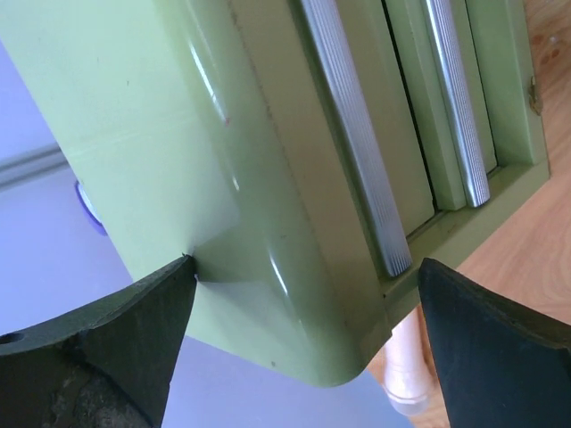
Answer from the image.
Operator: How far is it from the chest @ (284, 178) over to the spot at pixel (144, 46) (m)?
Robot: I'd say 0.049 m.
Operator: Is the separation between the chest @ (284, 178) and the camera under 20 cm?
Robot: yep
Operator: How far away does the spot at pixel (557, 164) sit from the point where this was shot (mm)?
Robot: The camera is 203 mm from the spot at pixel (557, 164).
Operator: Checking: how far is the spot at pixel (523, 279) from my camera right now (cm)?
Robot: 25.2 cm.
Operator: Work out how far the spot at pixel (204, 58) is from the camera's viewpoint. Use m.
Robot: Roughly 0.090 m from the viewpoint.
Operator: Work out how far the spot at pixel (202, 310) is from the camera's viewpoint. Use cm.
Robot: Around 15.4 cm.
